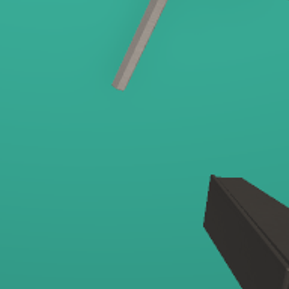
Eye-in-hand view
[request] how much deeper in the frame is the point at column 202, row 241 than the point at column 71, row 82
Reply in plain English.
[reply] The gap is 3.1 inches.
[request] Please tell me the depth of the point at column 48, row 167 as seen from the camera. Reply in plain English.
[reply] Roughly 8.5 inches.
[request] depth from camera for the point at column 58, row 282
Reply in plain English.
[reply] The depth is 10.4 inches.
